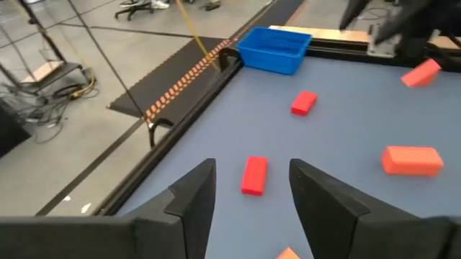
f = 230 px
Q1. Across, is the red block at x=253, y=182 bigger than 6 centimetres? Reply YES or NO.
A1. NO

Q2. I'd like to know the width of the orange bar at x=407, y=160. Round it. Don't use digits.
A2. Four centimetres

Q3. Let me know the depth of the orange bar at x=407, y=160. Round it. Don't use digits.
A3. Thirty-one centimetres

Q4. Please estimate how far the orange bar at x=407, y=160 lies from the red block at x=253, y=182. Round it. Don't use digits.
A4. Twenty-one centimetres

